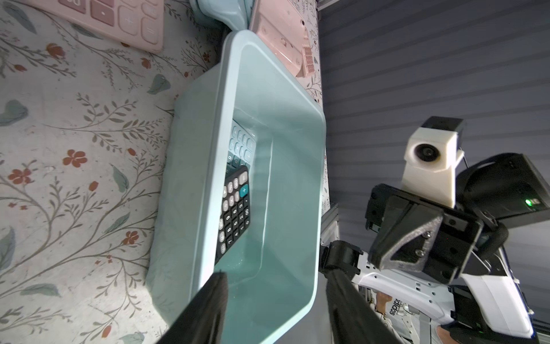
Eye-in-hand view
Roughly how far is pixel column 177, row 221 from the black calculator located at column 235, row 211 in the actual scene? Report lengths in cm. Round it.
12
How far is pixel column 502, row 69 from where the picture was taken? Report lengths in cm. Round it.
49
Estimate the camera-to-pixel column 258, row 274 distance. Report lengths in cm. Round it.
34
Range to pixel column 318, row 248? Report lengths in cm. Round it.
31
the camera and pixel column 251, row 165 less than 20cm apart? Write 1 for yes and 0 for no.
0
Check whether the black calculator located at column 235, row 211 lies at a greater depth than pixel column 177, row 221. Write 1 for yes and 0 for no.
1
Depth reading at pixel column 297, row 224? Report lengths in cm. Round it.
33
